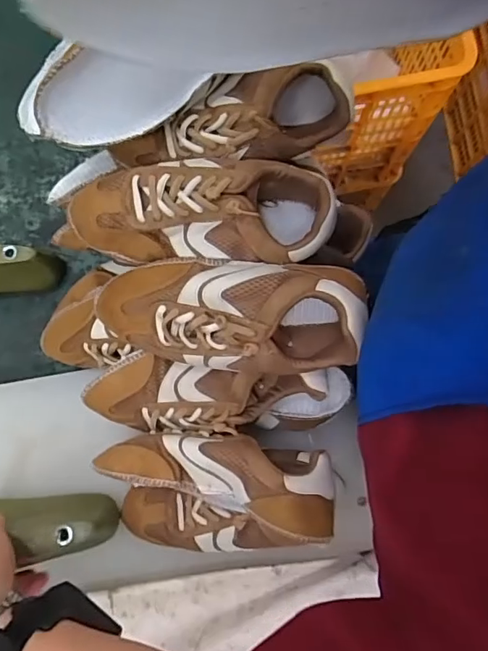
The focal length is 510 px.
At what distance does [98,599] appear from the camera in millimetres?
525

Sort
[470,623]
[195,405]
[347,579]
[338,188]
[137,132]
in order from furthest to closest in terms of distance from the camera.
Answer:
[338,188]
[347,579]
[195,405]
[137,132]
[470,623]

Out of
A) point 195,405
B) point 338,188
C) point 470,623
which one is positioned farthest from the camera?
point 338,188

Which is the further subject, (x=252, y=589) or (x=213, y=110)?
(x=252, y=589)

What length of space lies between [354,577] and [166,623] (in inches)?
7.79

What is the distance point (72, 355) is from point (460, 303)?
15.54 inches

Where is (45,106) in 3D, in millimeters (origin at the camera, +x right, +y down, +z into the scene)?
(-145, -159, 364)

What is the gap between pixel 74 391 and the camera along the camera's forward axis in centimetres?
56.6

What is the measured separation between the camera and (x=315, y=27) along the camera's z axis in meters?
0.253

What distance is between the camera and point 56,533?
0.469 m

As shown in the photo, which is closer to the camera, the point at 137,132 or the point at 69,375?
the point at 137,132

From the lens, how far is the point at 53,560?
0.504 meters

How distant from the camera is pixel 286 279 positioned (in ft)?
1.281

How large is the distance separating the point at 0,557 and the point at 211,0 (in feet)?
1.417

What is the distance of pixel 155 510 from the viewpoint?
1.747 feet

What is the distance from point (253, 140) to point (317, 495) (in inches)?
12.04

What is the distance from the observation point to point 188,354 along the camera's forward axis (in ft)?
1.418

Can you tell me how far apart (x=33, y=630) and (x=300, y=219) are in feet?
1.253

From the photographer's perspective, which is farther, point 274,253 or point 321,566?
point 321,566

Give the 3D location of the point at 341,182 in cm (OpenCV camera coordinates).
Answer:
(21.4, -31.5, 110.8)

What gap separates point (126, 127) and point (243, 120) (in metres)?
0.100

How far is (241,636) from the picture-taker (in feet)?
1.660

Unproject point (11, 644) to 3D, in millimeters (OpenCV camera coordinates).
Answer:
(-157, 216, 346)
